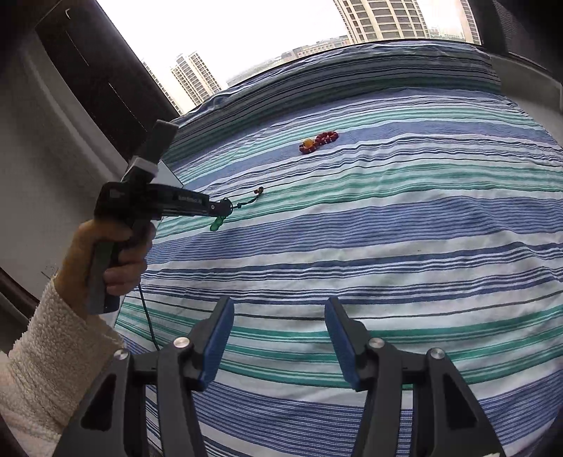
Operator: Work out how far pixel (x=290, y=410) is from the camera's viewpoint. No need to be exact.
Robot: It's about 5 in away.
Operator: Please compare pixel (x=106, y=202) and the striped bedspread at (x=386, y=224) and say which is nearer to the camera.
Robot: Pixel (x=106, y=202).
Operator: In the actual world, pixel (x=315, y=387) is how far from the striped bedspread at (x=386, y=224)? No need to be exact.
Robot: It's about 7 in.
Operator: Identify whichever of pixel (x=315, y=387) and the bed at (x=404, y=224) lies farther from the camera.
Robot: Probably the bed at (x=404, y=224).
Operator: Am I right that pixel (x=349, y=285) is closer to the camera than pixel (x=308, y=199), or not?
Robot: Yes.
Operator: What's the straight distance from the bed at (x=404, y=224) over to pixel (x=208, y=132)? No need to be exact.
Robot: I'd say 25 in.
